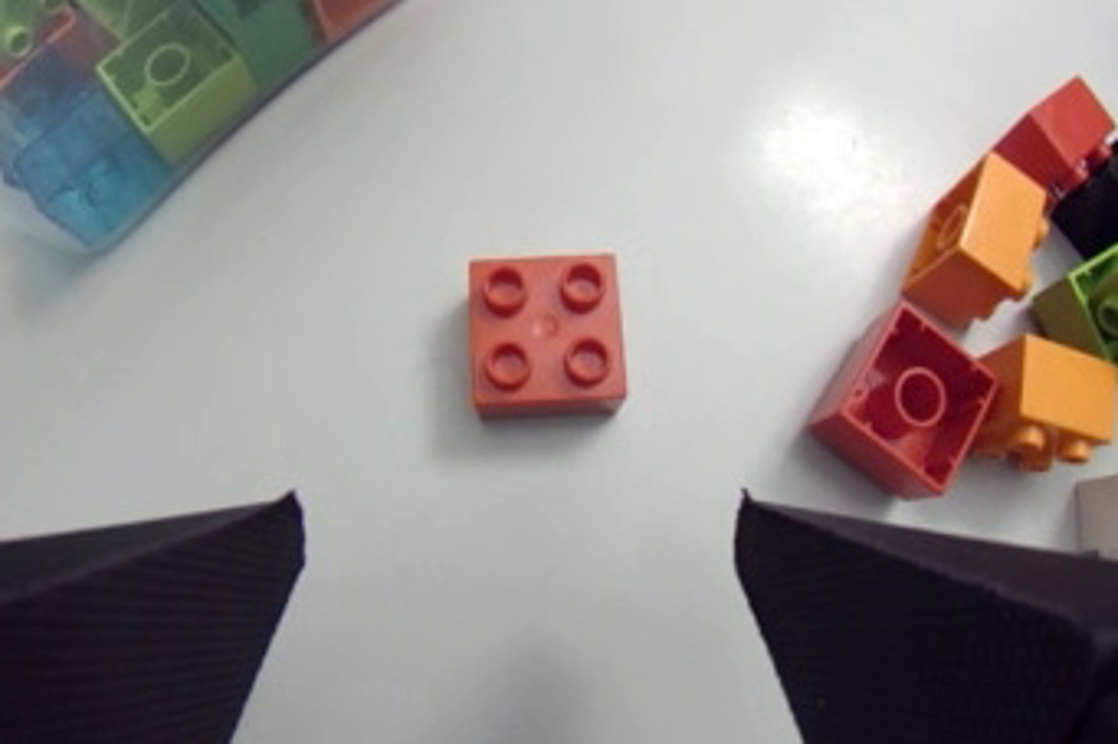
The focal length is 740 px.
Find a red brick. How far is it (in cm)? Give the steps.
Pixel: (549, 329)
Edge pixels: (465, 339), (619, 329)
Size in pixels = √((619 - 465)² + (339 - 329)²) = 154 px
True size ≈ 3.2 cm
Depth = focal length · true size / size in pixels = 740 · 3.2 / 154 = 15.4 cm
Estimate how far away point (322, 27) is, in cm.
18.3
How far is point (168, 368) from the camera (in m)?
0.173
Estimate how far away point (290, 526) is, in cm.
10.5
